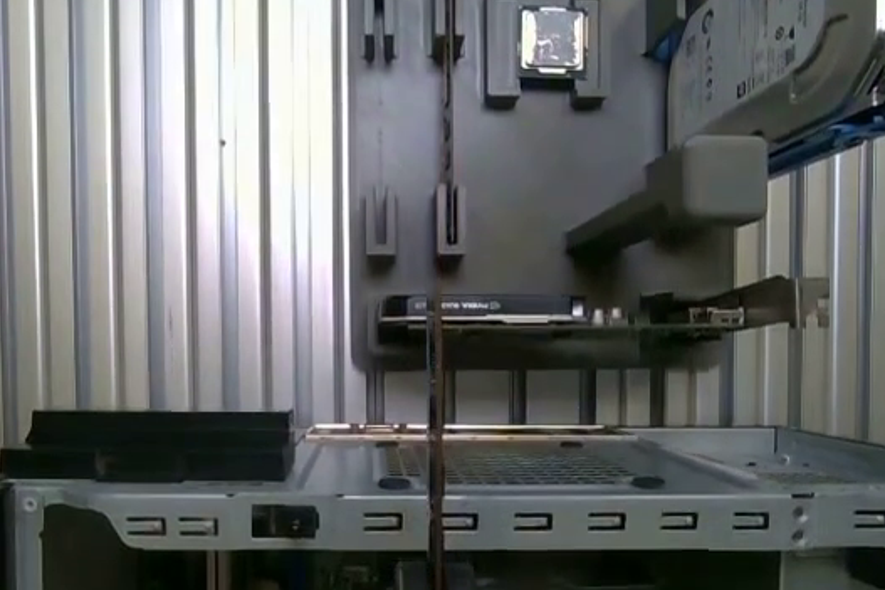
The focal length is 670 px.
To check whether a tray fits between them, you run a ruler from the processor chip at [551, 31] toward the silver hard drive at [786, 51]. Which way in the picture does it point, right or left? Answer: Right.
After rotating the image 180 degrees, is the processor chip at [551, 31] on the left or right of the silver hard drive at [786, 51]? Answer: Right.
